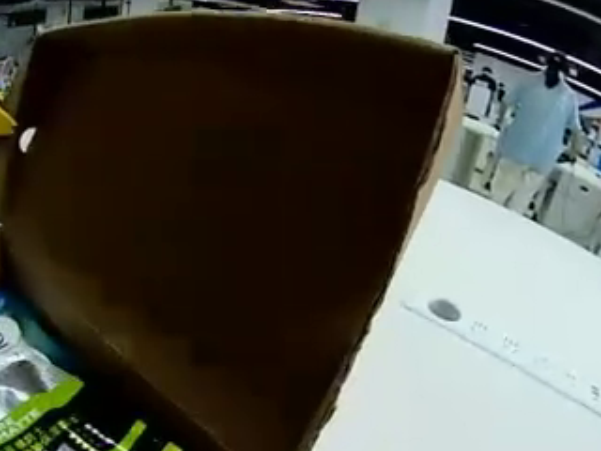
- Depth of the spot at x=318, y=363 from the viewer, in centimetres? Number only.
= 12.2
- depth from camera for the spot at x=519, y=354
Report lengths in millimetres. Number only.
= 368
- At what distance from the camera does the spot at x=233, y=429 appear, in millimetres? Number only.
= 138
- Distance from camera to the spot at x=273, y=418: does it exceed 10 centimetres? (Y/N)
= Y.
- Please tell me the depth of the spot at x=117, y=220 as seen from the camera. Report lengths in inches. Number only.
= 6.7
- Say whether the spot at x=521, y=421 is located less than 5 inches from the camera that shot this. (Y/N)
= N.
